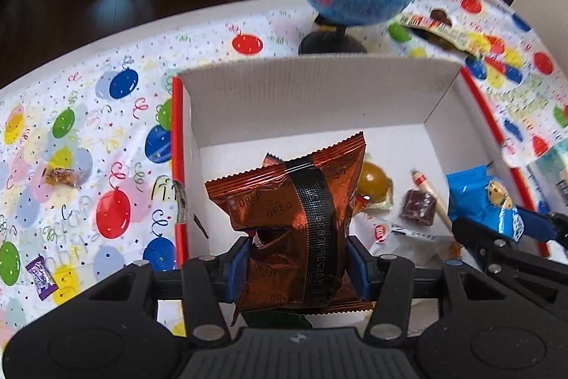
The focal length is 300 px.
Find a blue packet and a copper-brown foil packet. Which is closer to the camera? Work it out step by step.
Blue packet: pixel (478, 198), depth ~ 16.9 cm
Copper-brown foil packet: pixel (297, 204), depth ~ 12.8 cm
Compare the depths: 12.8 < 16.9
Answer: copper-brown foil packet
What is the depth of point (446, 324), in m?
0.06
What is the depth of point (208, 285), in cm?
8.0
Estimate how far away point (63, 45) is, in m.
1.32
